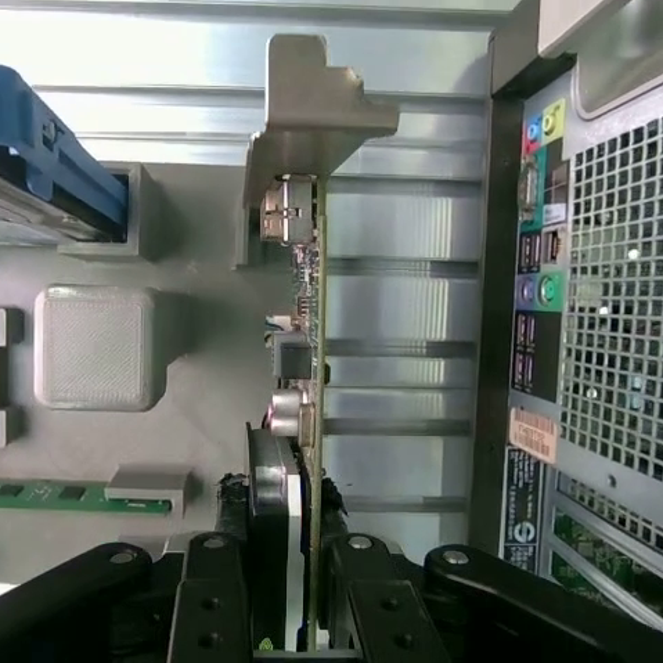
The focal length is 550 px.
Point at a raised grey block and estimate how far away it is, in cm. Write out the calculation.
Location: (94, 345)
Edges: (33, 348), (162, 348)
Size in pixels = 162 - 33 = 129 px
Actual size ~ 2.9 cm
Depth = focal length * actual size / size in pixels = 550 * 2.9 / 129 = 12.4 cm
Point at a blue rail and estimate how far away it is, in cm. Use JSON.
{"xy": [32, 136], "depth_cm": 12.2}
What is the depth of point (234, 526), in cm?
12.0
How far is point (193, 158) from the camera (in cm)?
26.4
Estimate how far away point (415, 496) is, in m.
0.276
